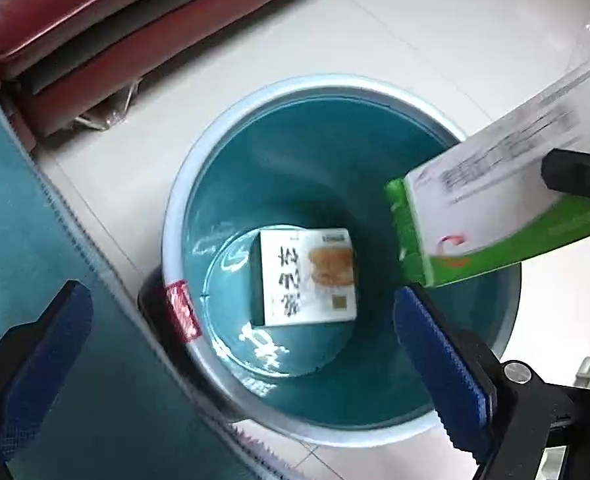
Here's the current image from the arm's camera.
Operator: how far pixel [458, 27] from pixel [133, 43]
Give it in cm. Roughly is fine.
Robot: 89 cm
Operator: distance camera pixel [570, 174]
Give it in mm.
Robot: 141 mm
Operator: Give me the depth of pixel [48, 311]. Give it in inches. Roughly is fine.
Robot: 3 in
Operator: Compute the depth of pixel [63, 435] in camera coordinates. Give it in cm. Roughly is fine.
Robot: 12 cm
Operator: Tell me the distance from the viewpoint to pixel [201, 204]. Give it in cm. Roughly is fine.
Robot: 25 cm
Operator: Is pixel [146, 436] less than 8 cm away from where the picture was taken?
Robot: no
